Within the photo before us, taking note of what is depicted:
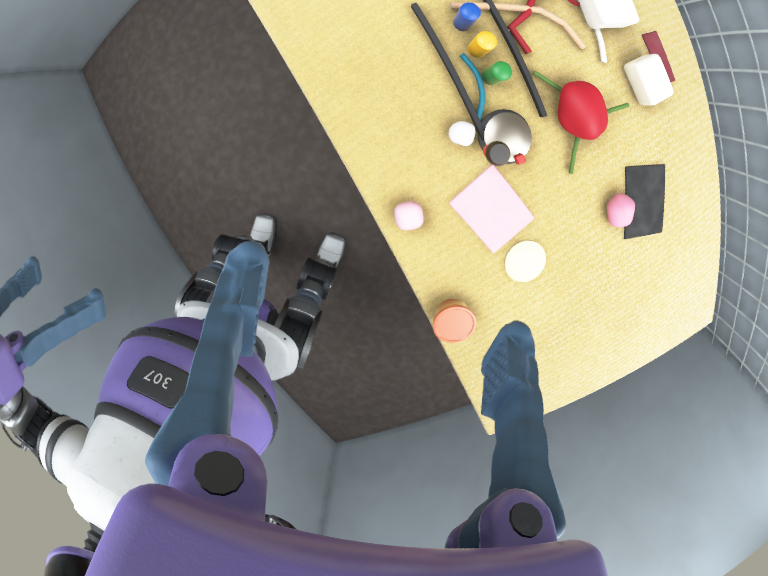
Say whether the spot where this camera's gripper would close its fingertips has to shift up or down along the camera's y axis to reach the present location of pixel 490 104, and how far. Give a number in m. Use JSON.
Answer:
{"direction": "up", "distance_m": 0.358}

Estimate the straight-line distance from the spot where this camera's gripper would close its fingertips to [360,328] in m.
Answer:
1.552

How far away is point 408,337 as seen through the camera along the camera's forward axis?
168.6 cm

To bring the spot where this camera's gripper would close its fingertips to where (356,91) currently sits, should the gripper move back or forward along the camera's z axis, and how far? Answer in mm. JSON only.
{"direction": "forward", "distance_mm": 387}

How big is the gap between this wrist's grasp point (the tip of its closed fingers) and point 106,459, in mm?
525

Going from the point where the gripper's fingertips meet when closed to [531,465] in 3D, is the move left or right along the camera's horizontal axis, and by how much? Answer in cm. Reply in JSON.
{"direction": "right", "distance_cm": 3.9}

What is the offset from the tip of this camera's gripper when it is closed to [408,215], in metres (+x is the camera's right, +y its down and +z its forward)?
(0.046, -0.145, 0.455)

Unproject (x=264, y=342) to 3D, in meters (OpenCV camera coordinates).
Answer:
(-0.326, 0.149, 0.831)

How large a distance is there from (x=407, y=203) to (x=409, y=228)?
0.048 meters

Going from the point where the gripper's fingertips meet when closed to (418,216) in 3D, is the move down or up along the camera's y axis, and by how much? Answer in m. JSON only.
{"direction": "up", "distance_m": 0.144}

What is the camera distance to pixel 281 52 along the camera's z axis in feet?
1.592

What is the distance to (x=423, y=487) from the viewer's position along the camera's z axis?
1562 mm

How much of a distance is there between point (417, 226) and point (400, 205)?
0.052 metres

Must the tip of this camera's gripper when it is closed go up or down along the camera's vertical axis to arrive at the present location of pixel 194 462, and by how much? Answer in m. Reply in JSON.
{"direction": "down", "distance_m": 0.022}

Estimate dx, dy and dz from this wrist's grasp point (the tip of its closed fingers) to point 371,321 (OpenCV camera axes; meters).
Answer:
(-0.064, 0.162, 1.511)

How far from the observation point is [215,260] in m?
0.992

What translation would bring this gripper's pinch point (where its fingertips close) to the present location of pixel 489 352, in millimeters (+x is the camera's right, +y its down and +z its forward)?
(47, 19, 1)

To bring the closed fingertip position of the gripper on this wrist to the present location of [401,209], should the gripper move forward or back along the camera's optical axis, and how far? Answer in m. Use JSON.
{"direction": "forward", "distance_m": 0.456}

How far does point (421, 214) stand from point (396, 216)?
48 mm

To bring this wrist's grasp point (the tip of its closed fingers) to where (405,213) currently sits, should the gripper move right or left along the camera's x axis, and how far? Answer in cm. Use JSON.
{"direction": "right", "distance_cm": 4.0}
